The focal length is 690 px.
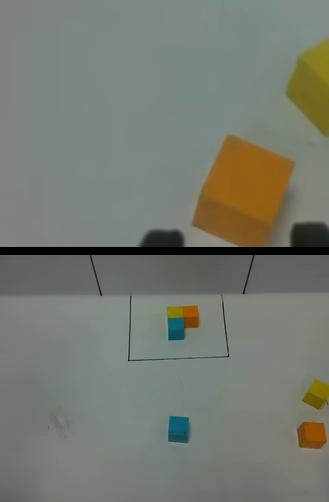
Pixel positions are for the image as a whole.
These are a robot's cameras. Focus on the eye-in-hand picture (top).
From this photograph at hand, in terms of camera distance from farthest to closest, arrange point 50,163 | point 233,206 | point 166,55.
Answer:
point 166,55 → point 50,163 → point 233,206

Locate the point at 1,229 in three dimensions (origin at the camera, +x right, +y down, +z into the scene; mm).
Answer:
(-85, 55, 378)

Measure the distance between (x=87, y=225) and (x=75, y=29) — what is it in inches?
5.58

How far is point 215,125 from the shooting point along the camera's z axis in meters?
0.428

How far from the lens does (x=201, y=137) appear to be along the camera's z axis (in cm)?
42.2

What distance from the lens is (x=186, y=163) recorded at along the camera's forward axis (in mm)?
411

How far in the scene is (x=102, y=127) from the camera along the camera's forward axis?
1.376 feet

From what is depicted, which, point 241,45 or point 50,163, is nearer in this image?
point 50,163

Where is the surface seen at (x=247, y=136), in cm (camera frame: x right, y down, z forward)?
(5.1, 0.8, 42.6)

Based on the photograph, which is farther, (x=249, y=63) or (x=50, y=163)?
(x=249, y=63)

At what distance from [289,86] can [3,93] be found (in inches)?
6.96

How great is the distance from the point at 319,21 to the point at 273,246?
0.179 metres

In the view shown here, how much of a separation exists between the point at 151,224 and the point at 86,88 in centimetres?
10.0

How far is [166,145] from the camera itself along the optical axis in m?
0.416

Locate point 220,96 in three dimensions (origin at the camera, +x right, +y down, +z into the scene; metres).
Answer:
(0.036, -0.017, 0.441)

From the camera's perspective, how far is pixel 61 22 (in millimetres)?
463

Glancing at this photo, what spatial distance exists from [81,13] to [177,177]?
0.139 meters

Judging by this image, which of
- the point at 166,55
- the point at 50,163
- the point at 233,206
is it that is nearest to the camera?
the point at 233,206

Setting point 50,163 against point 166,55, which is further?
point 166,55

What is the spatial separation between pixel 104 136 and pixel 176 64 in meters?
0.073

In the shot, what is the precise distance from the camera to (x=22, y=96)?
0.427 meters

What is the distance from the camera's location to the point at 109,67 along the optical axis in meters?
0.445

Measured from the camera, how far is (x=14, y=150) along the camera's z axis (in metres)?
0.406
